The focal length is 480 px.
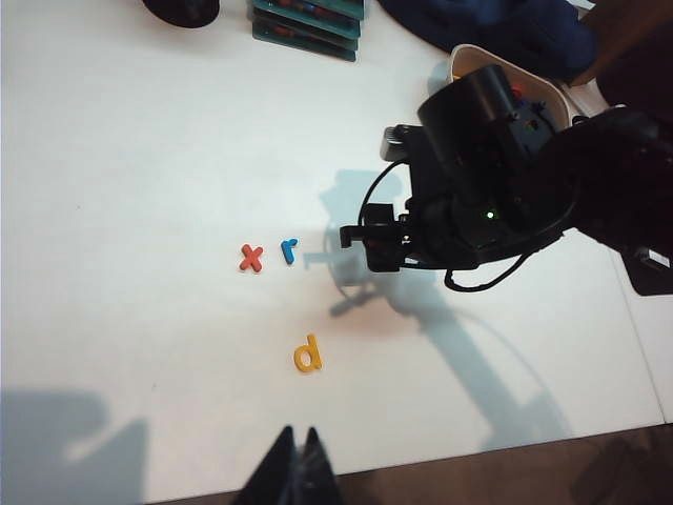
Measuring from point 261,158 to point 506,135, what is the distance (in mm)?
285

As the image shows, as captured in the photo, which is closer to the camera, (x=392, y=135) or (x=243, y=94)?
(x=392, y=135)

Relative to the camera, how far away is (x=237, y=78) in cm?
52.7

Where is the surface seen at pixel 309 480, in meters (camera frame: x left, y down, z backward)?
(0.006, 0.038, -0.081)

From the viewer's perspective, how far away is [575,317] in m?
0.58

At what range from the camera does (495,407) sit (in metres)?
0.49

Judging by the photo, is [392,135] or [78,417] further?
[392,135]

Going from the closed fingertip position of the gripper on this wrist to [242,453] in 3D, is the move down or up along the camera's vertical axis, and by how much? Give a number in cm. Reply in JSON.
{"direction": "down", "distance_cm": 12.3}

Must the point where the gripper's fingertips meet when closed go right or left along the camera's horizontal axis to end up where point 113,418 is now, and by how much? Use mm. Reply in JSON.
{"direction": "left", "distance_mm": 166}

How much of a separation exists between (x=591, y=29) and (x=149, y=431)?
0.77 metres

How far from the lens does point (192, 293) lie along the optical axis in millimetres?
420

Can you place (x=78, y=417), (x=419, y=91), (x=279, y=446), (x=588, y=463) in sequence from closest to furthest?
(x=279, y=446), (x=78, y=417), (x=419, y=91), (x=588, y=463)

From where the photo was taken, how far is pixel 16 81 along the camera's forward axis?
43.2 cm

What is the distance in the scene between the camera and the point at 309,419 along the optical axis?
0.41 metres

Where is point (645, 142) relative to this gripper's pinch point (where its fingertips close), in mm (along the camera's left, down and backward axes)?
(-156, -92, -140)

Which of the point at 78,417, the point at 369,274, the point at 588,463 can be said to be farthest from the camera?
the point at 588,463

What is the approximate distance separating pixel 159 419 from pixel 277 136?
0.30m

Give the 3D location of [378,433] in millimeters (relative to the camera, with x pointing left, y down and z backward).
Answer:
(-29, 163, -432)

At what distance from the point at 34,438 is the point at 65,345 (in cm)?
6.7

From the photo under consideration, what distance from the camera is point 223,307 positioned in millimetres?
425

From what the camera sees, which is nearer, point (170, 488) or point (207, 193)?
point (170, 488)

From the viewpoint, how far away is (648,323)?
0.62m

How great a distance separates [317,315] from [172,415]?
15.0cm

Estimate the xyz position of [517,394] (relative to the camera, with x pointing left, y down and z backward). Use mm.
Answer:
(-181, 148, -505)

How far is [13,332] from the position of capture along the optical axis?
35.9 centimetres

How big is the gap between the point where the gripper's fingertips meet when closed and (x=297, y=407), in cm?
33.6
